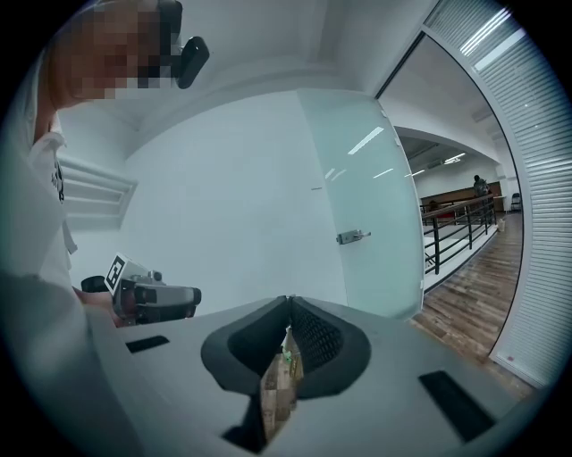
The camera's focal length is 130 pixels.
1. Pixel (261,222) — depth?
92.2cm
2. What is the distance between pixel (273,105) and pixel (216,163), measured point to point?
73.6cm
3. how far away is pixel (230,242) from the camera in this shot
91.4cm
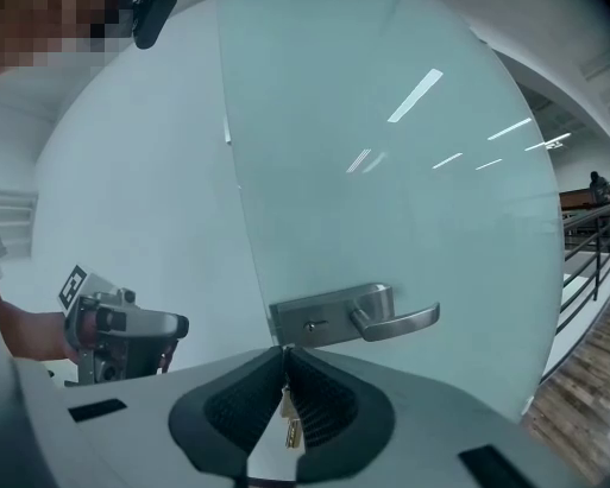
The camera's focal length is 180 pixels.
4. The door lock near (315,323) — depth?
23.1cm
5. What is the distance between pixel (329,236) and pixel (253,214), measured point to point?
11.2cm
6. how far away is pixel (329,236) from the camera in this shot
25.3cm
